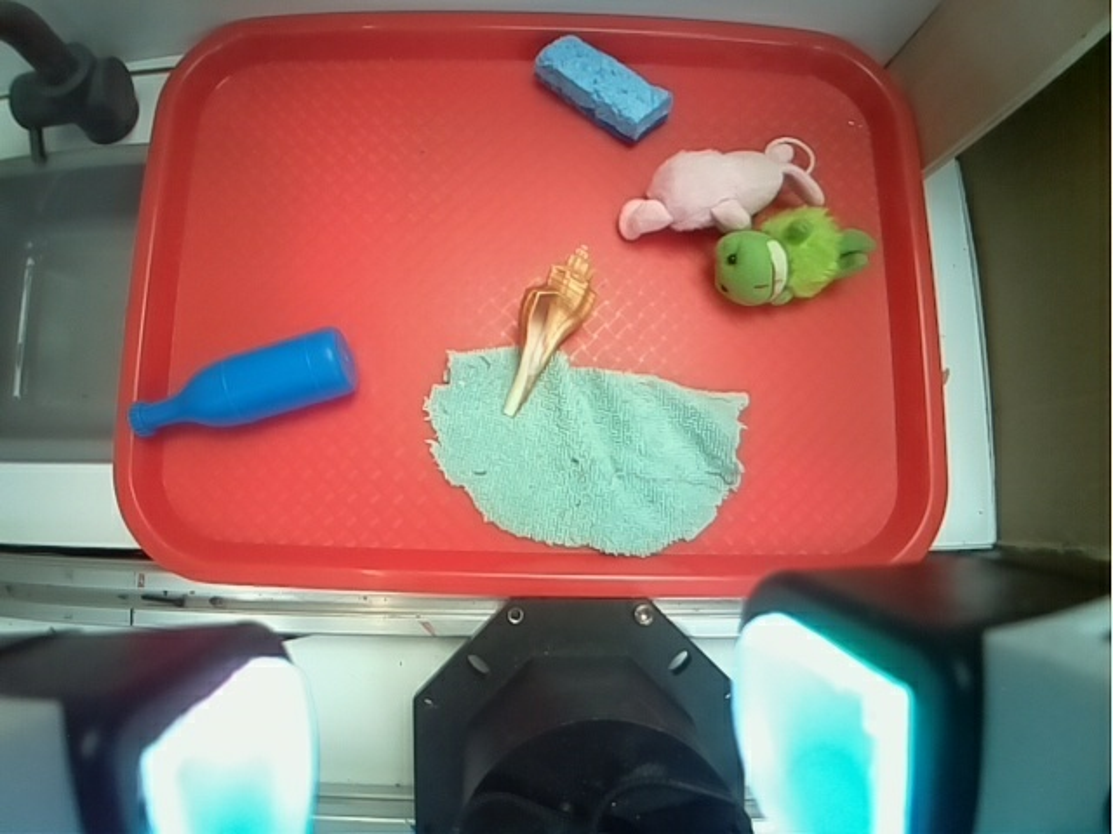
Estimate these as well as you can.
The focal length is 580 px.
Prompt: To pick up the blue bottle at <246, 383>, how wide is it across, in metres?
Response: 0.032

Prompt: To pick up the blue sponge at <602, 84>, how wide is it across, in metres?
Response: 0.032

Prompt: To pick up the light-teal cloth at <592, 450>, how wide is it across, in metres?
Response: 0.089

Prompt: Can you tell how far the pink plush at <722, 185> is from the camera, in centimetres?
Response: 26.9

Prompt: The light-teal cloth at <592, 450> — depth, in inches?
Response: 11.0

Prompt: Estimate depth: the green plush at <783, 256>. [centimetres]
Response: 26.3

